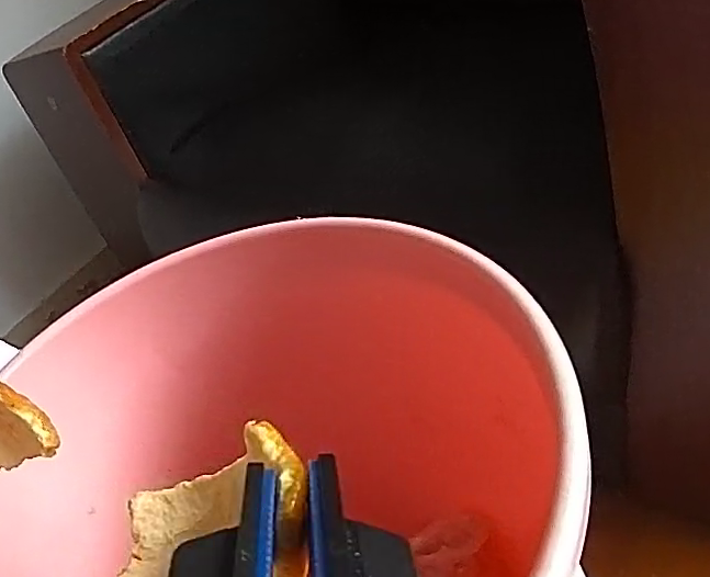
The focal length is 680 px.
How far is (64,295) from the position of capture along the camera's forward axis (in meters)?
1.226

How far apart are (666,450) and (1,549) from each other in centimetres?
52.1

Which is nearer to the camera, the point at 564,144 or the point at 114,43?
the point at 564,144

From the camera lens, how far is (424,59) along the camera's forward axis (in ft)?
2.501

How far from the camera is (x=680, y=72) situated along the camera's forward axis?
31.8 cm

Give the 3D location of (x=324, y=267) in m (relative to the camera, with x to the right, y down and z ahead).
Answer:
(-0.011, -0.008, 0.252)

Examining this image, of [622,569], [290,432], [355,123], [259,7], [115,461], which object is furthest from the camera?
[259,7]

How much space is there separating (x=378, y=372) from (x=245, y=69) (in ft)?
2.205

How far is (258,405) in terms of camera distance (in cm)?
29.0

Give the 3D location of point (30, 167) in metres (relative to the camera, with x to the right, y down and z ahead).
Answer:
(-0.600, -0.231, 1.144)

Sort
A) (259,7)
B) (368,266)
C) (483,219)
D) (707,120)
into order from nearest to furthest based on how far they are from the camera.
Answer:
(368,266) < (707,120) < (483,219) < (259,7)

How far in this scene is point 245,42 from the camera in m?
0.833

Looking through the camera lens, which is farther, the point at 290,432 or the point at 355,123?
the point at 355,123

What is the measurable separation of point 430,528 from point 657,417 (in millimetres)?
302

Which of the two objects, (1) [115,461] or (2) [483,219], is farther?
(2) [483,219]

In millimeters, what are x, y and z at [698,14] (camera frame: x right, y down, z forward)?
(176, -137, 290)

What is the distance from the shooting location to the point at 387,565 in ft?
0.298

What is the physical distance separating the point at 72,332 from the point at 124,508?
8.4 centimetres

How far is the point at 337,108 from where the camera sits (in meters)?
0.725

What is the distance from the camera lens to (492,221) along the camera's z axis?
0.493 metres

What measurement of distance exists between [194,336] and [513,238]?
0.277 m

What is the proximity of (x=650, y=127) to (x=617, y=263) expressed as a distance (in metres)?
0.111

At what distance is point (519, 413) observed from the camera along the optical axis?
8.11 inches
